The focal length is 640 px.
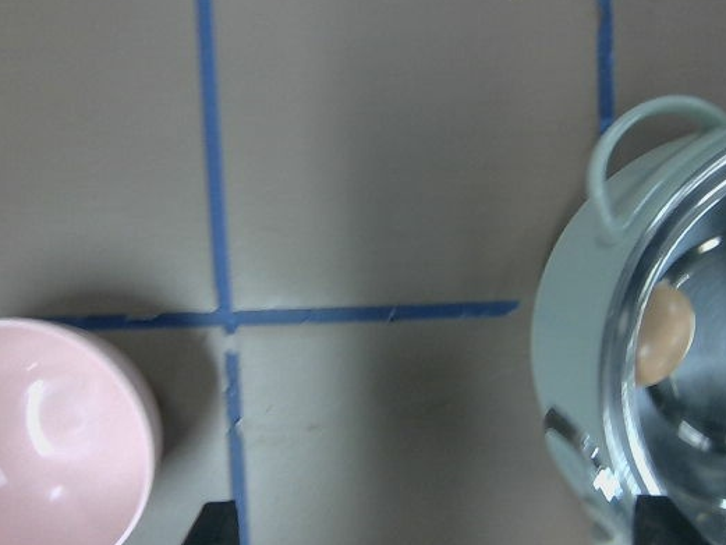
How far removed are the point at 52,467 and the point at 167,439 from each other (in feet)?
0.233

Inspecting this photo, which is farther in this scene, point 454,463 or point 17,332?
point 454,463

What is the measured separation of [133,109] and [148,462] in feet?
0.745

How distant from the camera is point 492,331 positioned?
0.438 meters

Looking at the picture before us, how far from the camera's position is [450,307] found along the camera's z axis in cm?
43.7

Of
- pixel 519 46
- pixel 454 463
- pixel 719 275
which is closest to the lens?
pixel 719 275

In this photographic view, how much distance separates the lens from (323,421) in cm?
44.8

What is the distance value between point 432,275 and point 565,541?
0.697 ft

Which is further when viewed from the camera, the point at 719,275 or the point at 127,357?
the point at 127,357

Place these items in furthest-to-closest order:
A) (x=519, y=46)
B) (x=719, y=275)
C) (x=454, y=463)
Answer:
1. (x=454, y=463)
2. (x=519, y=46)
3. (x=719, y=275)

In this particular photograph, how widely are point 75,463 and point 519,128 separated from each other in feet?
1.169

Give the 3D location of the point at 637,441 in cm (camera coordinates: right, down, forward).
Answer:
(13.1, 8.1, 30.3)

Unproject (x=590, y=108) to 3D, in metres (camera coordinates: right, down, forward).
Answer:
(0.150, -0.109, 0.422)

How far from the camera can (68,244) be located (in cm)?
44.1

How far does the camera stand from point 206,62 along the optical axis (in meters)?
0.428

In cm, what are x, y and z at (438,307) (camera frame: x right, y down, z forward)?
(5.1, 2.4, 43.8)

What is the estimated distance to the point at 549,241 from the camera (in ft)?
1.414

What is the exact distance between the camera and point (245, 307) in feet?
1.436

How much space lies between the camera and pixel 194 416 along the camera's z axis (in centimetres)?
43.9

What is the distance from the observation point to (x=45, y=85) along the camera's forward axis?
0.435 metres

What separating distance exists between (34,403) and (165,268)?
115mm

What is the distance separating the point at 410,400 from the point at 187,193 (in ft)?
0.679

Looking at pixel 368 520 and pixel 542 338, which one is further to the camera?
pixel 368 520
